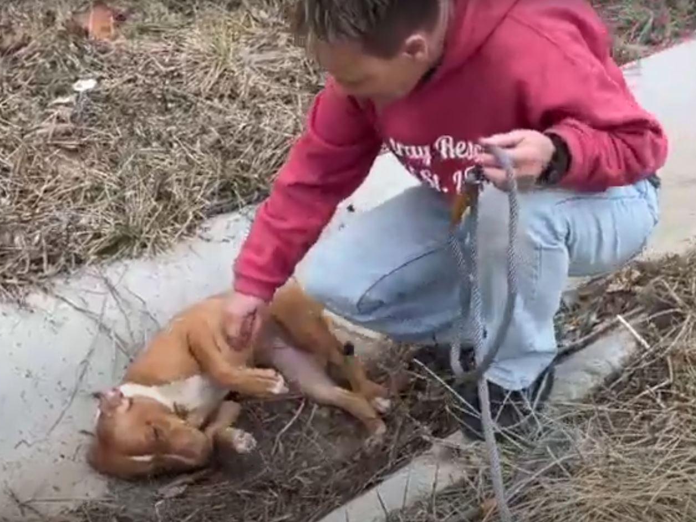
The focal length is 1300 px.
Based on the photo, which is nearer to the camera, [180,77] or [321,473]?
[321,473]

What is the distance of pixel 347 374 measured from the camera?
2.46 metres

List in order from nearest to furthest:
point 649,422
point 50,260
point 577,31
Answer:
point 577,31, point 649,422, point 50,260

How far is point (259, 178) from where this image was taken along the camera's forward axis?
2983mm

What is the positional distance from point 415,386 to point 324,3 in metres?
0.95

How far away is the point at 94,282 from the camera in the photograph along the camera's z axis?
2698 millimetres

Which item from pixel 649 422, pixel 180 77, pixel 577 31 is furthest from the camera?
pixel 180 77

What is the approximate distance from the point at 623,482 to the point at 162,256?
3.68 ft

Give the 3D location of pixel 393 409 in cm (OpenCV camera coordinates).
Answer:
(9, 28, 242)

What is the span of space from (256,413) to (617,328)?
28.2 inches

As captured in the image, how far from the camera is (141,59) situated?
3446 mm

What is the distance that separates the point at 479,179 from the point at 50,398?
3.79 feet

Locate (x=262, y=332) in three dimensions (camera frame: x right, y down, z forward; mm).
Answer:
(-159, 133, 2411)

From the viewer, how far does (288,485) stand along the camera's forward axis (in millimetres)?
2310

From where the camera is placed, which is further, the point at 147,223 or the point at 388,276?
the point at 147,223

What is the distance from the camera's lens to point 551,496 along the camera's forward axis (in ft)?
6.88

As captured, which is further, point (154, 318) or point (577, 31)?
point (154, 318)

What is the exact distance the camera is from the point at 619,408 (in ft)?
7.62

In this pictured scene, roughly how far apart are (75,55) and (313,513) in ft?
5.58

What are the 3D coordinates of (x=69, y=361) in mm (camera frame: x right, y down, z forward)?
(-549, 198, 2563)

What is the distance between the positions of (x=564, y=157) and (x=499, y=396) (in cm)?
60

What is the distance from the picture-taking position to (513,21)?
188 cm

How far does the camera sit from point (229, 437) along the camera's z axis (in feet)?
7.77
